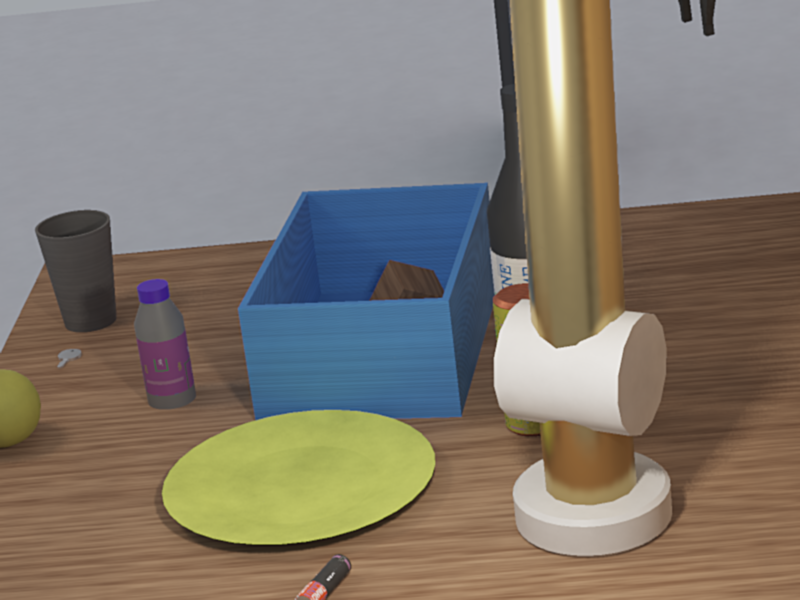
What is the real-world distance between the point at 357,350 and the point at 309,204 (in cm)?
31.2

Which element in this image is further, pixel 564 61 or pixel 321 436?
pixel 321 436

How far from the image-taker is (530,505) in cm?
171.5

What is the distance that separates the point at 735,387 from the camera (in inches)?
76.58

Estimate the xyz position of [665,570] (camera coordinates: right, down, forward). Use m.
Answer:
(0.213, 0.217, 1.665)

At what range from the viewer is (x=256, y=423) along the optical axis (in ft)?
6.42

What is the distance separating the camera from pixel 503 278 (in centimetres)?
191.7

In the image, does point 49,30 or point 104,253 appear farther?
point 49,30

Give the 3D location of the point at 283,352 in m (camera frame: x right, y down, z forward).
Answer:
(-0.110, 0.049, 1.955)

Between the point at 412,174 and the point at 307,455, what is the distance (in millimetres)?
2938

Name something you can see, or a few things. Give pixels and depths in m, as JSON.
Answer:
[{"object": "bottle", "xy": [163, 348], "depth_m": 2.012}, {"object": "key", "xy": [68, 356], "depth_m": 2.174}]

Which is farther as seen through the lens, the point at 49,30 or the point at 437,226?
the point at 49,30

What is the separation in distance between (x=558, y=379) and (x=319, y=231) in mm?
622

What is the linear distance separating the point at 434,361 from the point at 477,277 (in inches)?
6.83

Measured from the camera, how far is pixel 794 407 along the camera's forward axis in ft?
6.22

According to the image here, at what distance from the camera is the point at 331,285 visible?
2.25 m

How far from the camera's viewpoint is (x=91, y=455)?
6.450 feet

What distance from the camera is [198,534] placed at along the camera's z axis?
5.919 feet
